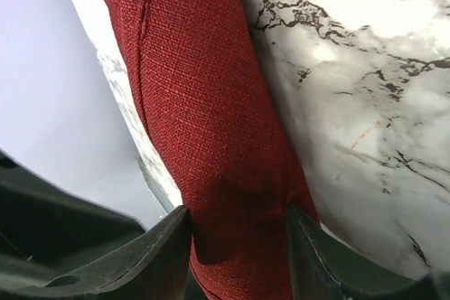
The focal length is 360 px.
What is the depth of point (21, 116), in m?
0.527
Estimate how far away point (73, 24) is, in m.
0.509
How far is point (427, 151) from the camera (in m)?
0.085
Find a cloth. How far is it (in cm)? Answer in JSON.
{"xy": [205, 106], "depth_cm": 11.8}
